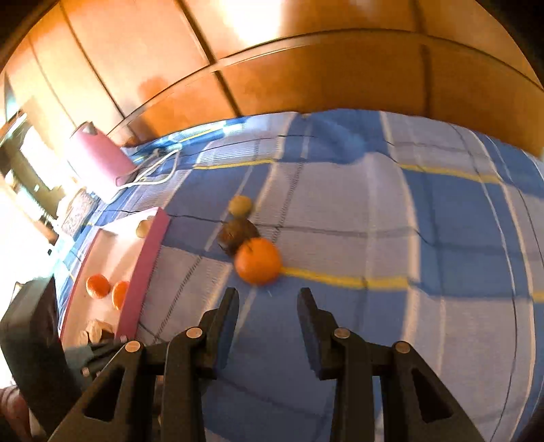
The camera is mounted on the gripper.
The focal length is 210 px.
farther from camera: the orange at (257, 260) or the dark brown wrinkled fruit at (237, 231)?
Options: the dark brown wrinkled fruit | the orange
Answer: the dark brown wrinkled fruit
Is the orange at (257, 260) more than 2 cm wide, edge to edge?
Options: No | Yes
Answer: Yes
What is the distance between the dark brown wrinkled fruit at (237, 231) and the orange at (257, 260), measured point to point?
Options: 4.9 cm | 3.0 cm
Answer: 4.9 cm
